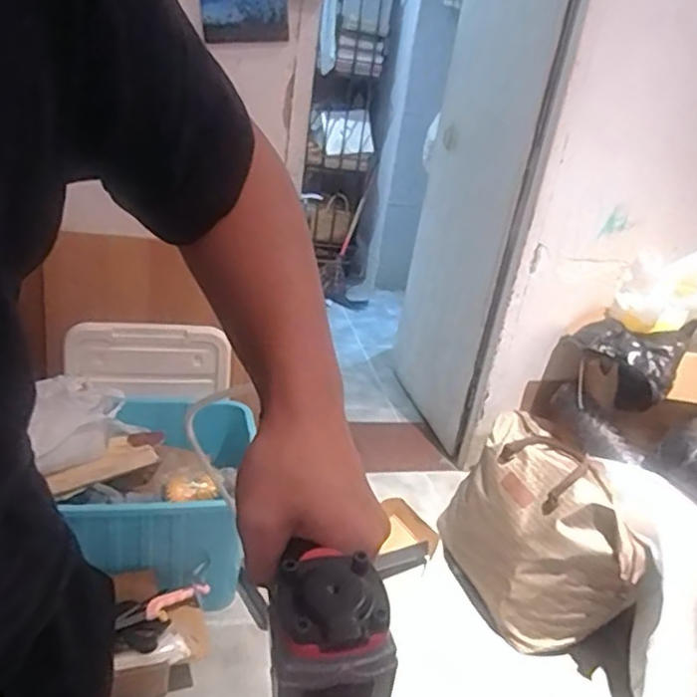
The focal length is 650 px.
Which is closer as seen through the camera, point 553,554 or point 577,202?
point 553,554

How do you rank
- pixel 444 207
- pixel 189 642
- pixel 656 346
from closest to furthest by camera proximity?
pixel 189 642, pixel 656 346, pixel 444 207

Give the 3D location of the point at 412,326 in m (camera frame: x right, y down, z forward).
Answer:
(0.278, -0.097, 2.817)

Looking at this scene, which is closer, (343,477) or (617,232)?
(343,477)

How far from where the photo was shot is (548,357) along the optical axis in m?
2.057

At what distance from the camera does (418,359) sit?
8.897ft

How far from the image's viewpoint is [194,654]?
1.422m

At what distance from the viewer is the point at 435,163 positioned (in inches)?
101.28

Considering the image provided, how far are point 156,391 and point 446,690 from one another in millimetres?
1146

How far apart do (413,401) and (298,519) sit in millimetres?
2322

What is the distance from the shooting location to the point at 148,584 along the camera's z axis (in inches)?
59.97

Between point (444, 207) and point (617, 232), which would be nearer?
point (617, 232)

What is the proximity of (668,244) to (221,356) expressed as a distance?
4.752ft

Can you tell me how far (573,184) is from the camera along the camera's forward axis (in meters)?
2.125

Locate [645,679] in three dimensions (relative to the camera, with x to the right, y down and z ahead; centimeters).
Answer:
(65.2, 72.6, 142.5)

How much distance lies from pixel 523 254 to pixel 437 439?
0.812 metres

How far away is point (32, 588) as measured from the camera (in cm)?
52.2

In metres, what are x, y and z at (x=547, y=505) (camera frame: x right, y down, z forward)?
(0.505, 0.398, 1.650)

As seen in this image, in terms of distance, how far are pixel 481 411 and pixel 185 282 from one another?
107.1cm

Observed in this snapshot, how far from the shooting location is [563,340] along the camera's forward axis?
1938 millimetres

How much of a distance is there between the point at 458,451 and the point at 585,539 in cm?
80.6

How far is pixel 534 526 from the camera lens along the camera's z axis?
65.04 inches

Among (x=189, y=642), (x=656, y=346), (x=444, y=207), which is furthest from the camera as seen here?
(x=444, y=207)
